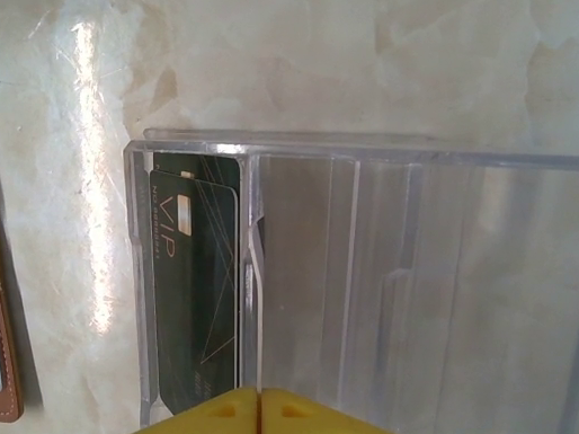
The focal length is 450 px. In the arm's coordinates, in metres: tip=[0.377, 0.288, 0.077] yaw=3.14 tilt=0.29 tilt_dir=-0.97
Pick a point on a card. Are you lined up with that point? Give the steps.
Card: pixel (196, 295)
Spot straight below the gripper: (290, 305)
Offset right in the image ≈ -0.024 m
Offset up in the image ≈ 0.013 m
Image right, in the arm's axes = (cos(yaw), sin(yaw)) = (cos(3.14), sin(3.14)) = (-1.000, 0.002)
Image up, in the arm's axes = (-sin(yaw), cos(yaw)) = (-0.002, -1.000)
Move = offset right × image right + offset up × image up = -0.024 × (-1.000, 0.002) + 0.013 × (-0.002, -1.000) = (0.024, -0.013) m
Goal = tip + move = (0.377, 0.288) + (0.024, -0.013) = (0.401, 0.275) m
Distance to move = √(0.024² + (-0.013)²) = 0.027 m
Lined up (within 0.02 m)? 0.027 ≥ 0.02, so no
